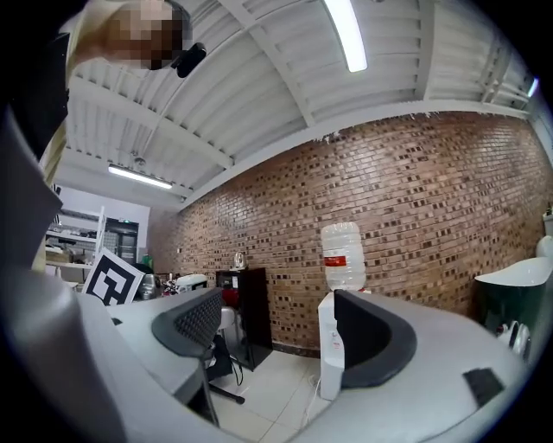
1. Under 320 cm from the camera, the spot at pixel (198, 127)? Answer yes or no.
Yes
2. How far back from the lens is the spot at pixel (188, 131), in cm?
142.3
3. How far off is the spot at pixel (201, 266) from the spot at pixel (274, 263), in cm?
155.2
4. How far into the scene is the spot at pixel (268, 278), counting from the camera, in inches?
56.1
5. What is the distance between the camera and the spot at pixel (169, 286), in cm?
128.5
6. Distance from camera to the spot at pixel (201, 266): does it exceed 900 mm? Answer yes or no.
Yes
